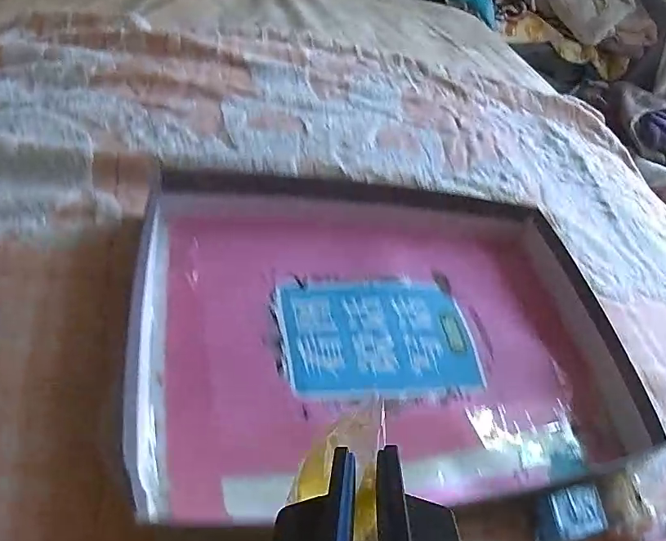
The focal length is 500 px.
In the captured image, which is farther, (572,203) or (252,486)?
(572,203)

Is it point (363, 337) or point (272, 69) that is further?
point (272, 69)

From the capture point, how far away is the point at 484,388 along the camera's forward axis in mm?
292

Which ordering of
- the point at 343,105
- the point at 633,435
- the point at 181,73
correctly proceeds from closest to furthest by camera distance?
1. the point at 633,435
2. the point at 181,73
3. the point at 343,105

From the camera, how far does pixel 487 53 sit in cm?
85.2

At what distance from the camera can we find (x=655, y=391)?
33.0 centimetres

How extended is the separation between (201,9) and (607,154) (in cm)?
64.2

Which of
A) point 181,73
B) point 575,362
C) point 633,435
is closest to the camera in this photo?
point 633,435

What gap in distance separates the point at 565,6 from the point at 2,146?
1.677 meters

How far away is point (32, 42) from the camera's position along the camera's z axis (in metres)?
0.478

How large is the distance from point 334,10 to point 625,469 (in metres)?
0.821

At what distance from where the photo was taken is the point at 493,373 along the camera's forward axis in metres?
0.302

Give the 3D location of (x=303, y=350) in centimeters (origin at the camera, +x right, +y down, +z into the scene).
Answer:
(-1.7, 4.5, 28.0)

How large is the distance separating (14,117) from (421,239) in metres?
0.379

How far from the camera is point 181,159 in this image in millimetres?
386

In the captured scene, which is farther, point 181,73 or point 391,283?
point 181,73

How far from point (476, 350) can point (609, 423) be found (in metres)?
0.108

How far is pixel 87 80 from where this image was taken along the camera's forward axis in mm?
440

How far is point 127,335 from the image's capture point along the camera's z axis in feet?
0.723

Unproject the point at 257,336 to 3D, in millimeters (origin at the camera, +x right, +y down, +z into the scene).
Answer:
(-43, 37, 282)

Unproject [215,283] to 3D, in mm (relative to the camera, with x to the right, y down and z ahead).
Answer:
(-72, 7, 304)

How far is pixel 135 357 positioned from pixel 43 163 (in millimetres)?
214

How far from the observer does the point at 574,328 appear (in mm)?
343
